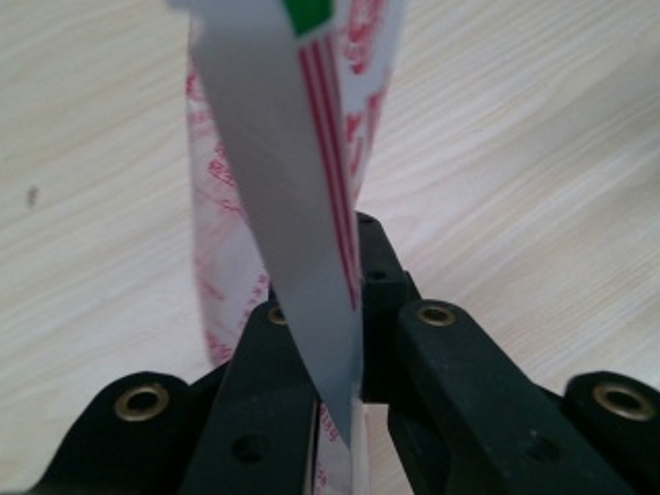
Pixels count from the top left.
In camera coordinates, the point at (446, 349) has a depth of 7 centimeters.
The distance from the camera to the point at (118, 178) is 27 centimeters.
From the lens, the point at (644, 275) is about 24 centimeters away.
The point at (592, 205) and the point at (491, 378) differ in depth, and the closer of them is the point at (491, 378).
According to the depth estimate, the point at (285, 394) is 6 centimeters from the camera.
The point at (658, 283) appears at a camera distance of 24 centimeters.
